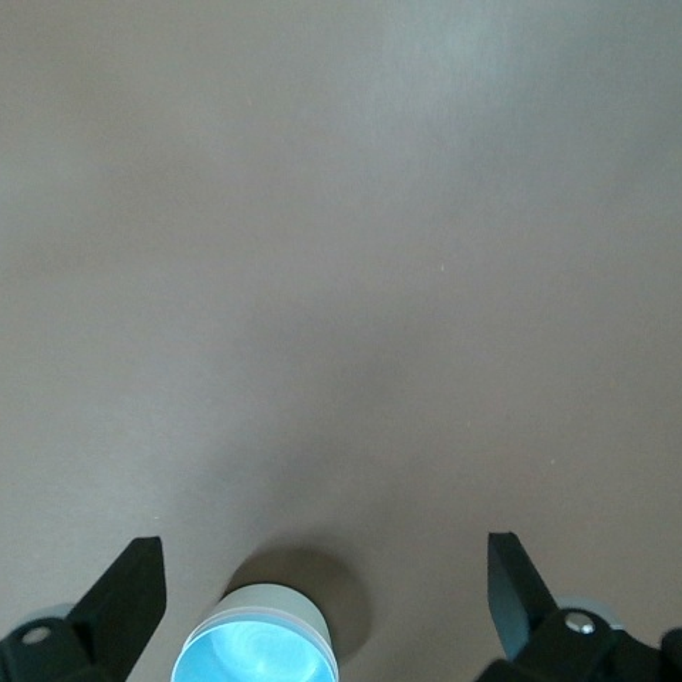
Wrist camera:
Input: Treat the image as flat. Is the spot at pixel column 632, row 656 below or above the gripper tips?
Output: below
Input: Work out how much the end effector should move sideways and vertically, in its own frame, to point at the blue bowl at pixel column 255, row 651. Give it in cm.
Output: 6.7 centimeters to the left; 19.6 centimeters down
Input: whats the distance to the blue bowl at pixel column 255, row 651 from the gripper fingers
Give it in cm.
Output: about 30.3 centimeters
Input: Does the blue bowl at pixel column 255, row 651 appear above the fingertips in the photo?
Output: no
